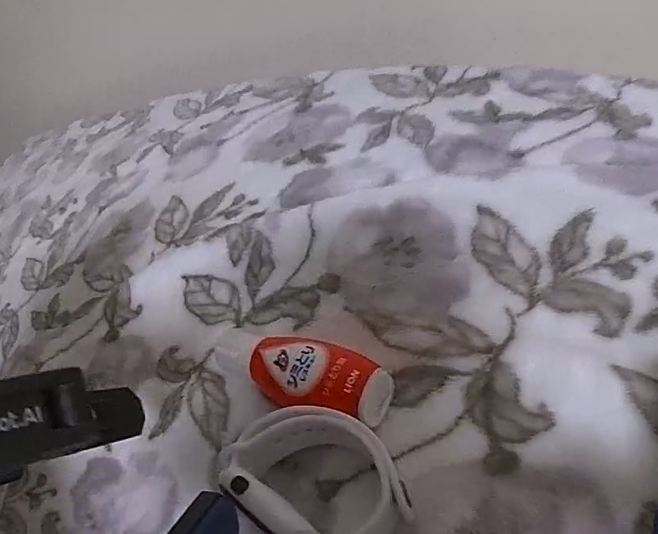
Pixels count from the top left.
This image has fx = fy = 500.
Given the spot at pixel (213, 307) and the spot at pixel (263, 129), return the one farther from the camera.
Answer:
the spot at pixel (263, 129)
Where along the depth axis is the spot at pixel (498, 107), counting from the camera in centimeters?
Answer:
27.7 cm
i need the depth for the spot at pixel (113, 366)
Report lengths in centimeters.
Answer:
23.9 cm
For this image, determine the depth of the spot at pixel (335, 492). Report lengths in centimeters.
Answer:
15.7 cm
